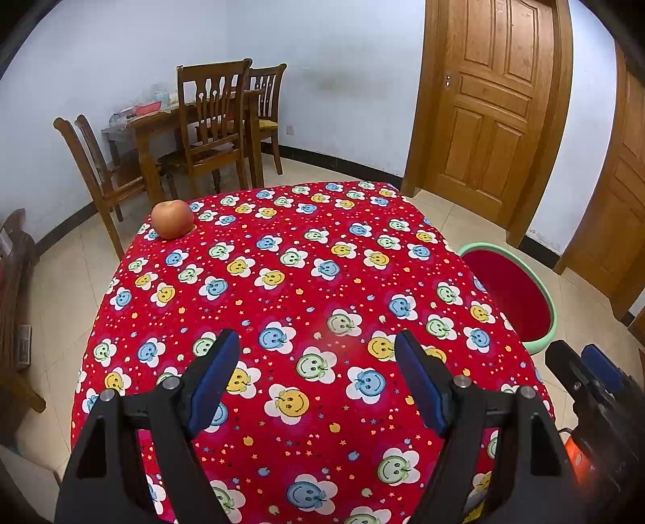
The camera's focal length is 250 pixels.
Give me the direct distance from the spot at pixel (126, 374) to the spot at pixel (301, 296). Use a full sentence. The actual distance between the spot at pixel (126, 374) and the spot at pixel (301, 296) is close to 228 mm.
Determine the additional camera distance of the spot at pixel (265, 156) over the spot at pixel (301, 296). Use a full sentence. Seen from the camera, the spot at pixel (265, 156) lies further off than the spot at pixel (301, 296) by about 1970 mm.
Compute the depth of the spot at pixel (126, 374) in camera coordinates. Use a full sentence. The distance between the lens and the spot at pixel (126, 374) is 189 mm.
